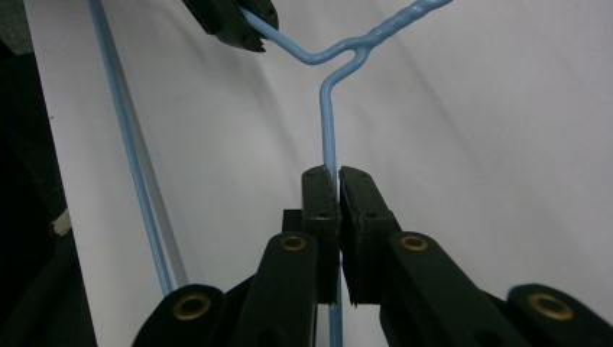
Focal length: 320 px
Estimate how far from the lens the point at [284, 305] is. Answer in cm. 5.1 centimeters, roughly.
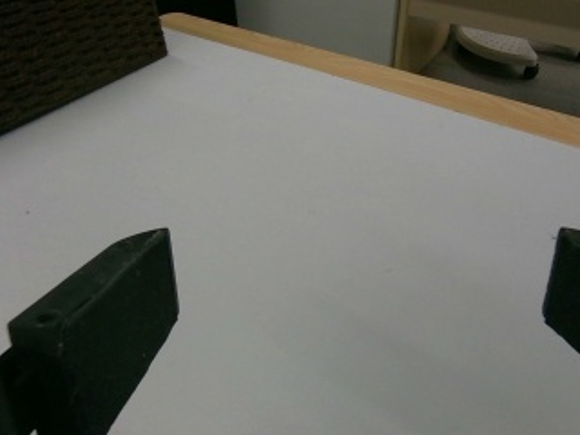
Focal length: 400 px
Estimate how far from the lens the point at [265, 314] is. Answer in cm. 24.8 centimeters, roughly.
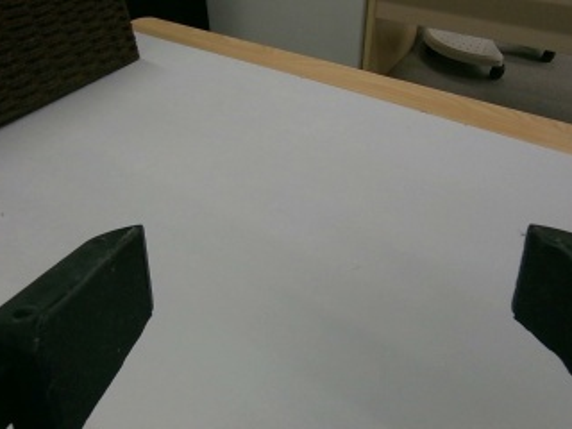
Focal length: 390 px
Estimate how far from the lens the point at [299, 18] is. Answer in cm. 147.8 centimeters, roughly.
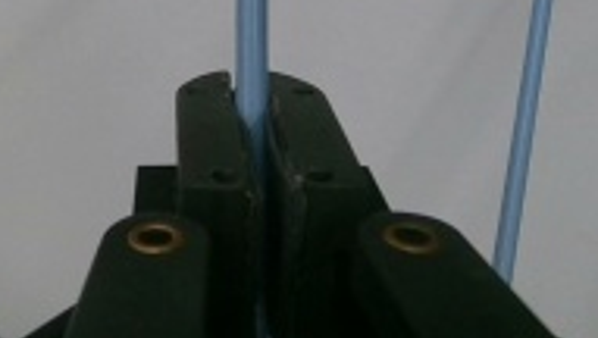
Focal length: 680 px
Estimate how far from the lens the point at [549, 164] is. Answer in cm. 30.8 centimeters, roughly.
